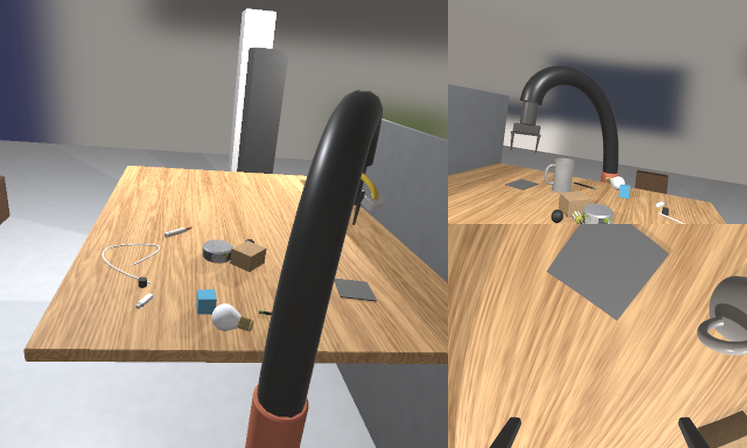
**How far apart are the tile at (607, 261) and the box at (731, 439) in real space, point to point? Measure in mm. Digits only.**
257

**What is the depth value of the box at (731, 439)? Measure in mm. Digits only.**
216

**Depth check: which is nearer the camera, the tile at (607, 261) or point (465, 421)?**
tile at (607, 261)

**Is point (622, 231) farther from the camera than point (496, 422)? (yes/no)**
No

